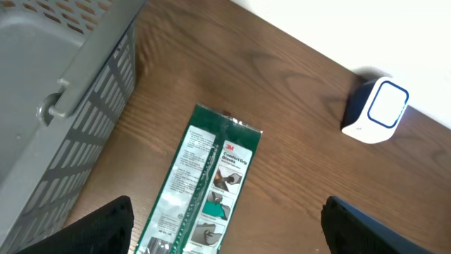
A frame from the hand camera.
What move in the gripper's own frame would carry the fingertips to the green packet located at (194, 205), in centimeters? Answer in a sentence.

The hand-frame displacement from the fingertips to the green packet located at (194, 205) is 5.5cm left, 22.4cm down and 22.5cm forward.

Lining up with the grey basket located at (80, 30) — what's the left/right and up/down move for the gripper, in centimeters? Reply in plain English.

23.4cm left and 5.1cm up to line up with the grey basket.

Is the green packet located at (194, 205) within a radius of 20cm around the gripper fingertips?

no

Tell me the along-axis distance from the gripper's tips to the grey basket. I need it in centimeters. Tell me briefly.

32.3cm ahead.

